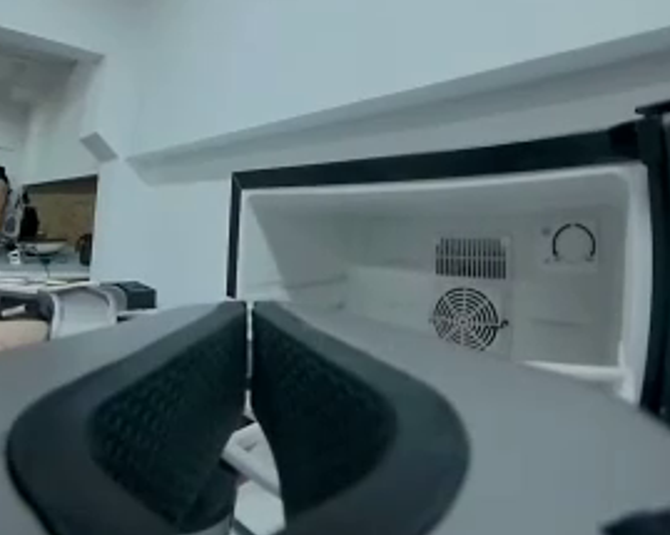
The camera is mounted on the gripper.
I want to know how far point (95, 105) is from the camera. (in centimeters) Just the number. 183.8
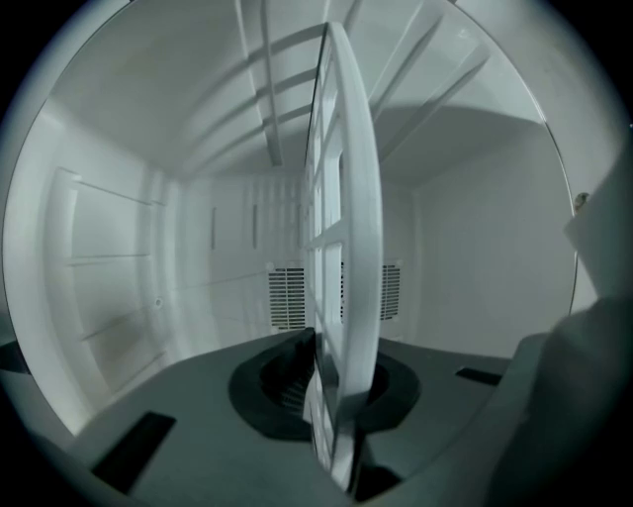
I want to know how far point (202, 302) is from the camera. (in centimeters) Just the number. 17.6
